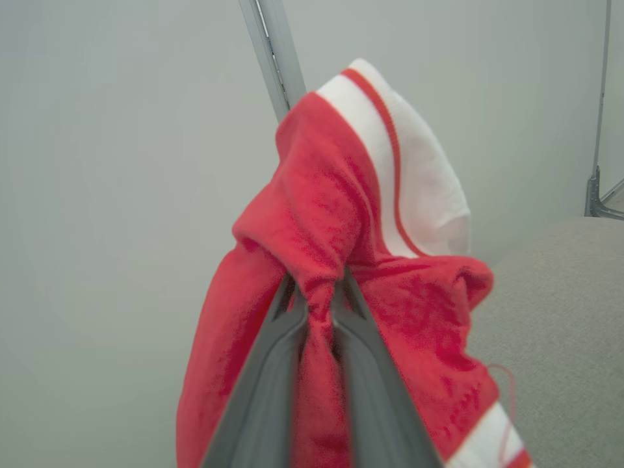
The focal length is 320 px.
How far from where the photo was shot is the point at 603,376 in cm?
33.9

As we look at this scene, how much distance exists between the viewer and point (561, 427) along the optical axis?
30.6 cm

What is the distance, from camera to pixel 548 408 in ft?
1.070

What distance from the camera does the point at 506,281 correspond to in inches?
20.57

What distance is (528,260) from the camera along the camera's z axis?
0.555m

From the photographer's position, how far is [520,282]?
511 mm

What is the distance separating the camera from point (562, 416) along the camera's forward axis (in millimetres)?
315

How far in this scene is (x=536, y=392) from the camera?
345 millimetres
